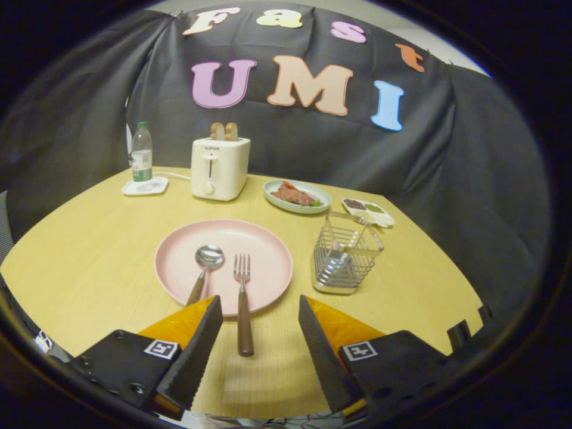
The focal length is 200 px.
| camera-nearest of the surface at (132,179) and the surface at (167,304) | The surface at (167,304). |
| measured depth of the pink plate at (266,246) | 32.7 cm. |
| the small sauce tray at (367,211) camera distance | 59.4 cm. |
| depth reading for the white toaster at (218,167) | 42.4 cm. |
